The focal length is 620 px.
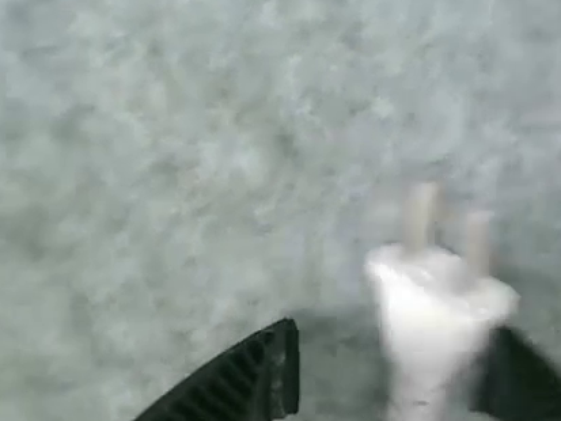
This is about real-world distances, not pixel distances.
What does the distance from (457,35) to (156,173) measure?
60 millimetres

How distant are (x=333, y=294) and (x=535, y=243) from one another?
4.3 centimetres

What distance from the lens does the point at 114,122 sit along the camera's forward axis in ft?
0.368

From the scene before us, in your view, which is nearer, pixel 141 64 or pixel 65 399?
pixel 141 64

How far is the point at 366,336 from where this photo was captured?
130 millimetres

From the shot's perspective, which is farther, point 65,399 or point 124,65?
point 65,399

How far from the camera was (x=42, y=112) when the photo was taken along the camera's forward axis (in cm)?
11.2

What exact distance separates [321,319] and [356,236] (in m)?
0.020

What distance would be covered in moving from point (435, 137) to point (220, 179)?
0.041m

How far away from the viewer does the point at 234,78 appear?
110 mm

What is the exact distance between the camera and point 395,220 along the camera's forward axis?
0.121 m

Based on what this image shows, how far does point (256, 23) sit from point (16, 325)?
7.4 centimetres

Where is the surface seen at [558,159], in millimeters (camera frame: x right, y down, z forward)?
(55, -10, 118)

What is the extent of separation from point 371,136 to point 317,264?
2.8cm

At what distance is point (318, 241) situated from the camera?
0.122 m

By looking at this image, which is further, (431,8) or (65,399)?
(65,399)

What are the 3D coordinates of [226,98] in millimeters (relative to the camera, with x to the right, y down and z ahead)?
(-10, -20, 112)

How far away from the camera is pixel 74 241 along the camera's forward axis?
0.391 ft

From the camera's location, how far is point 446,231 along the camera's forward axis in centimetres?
12.2

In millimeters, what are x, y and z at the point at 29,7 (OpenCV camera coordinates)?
(-41, -33, 106)

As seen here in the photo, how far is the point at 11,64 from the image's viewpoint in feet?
0.358
